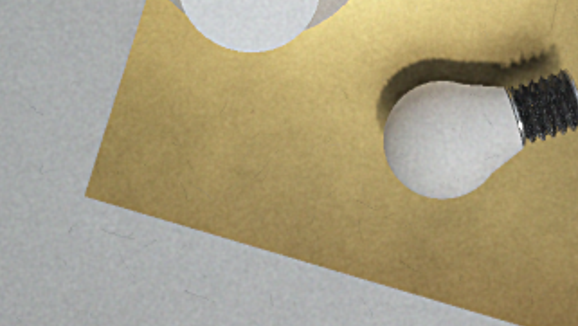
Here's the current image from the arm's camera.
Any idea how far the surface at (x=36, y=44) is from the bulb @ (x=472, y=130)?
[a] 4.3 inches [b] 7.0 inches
[b] 7.0 inches
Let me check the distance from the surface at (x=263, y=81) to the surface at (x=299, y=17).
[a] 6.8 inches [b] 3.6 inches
[a] 6.8 inches
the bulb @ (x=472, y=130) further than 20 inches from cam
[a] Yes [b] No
[b] No
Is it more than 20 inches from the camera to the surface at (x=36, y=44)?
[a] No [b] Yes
[a] No
